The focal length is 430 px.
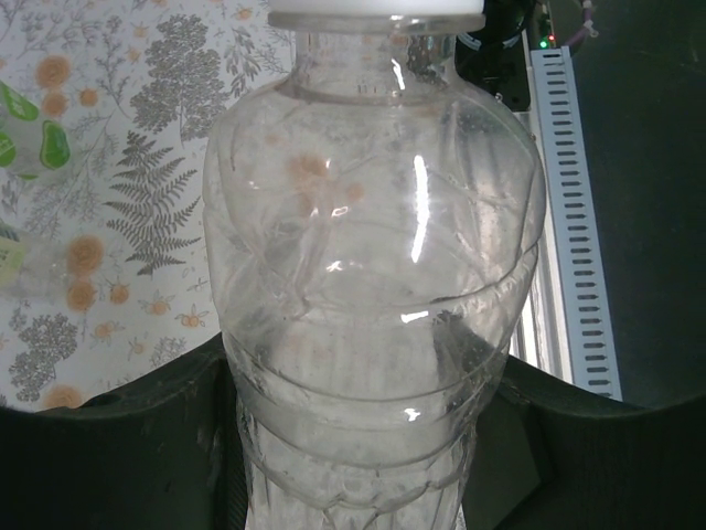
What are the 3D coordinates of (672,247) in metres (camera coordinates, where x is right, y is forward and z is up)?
(0.306, 0.404, 0.017)

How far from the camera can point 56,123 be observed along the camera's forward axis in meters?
0.423

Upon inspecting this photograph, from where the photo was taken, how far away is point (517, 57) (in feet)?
1.444

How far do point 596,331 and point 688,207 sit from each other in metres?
0.155

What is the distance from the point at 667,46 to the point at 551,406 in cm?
54.1

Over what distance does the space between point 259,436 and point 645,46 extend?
1.799ft

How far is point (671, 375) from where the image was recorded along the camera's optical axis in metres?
0.383

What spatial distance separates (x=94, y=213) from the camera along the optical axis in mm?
438

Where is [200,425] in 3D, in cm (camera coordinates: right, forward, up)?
(-2.8, 8.0, -3.0)

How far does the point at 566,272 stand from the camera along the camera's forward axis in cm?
40.5

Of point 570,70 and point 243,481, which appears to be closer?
point 243,481

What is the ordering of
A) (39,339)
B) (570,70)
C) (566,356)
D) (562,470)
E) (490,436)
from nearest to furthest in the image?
(562,470) → (490,436) → (566,356) → (39,339) → (570,70)

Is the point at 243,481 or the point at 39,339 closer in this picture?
the point at 243,481

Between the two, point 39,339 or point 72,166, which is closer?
point 39,339

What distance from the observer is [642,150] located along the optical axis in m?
0.424

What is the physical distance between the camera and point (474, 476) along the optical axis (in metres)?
0.093

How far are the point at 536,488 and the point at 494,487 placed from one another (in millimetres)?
18

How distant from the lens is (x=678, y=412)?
4.2 centimetres

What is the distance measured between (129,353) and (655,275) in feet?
1.646

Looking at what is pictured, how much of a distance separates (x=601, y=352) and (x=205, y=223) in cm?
39.0

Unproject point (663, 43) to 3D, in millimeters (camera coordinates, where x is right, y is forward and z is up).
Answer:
(326, 444, 230)

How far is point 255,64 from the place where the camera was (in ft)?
1.518

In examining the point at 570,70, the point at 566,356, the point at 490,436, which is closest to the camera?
the point at 490,436
